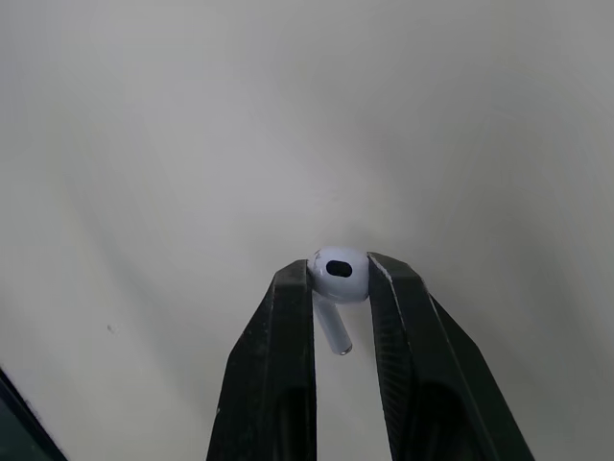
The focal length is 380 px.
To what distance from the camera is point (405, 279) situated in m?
0.078

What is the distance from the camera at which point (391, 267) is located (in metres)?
0.085

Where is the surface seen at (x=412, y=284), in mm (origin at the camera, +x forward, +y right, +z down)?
(76, 21, 10)

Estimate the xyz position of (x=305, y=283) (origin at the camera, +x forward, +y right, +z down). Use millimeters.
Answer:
(78, -1, 10)

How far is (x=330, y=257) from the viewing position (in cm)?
9.7

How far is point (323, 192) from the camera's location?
13.0 centimetres

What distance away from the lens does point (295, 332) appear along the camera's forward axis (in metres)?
0.068

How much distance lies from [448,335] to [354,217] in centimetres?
6.7

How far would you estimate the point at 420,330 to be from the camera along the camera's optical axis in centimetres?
6.6

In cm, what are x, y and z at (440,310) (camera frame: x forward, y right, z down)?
(7.1, 2.5, 1.5)

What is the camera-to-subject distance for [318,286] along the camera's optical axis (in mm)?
94

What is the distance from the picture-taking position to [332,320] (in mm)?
103

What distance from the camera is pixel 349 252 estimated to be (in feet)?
0.323
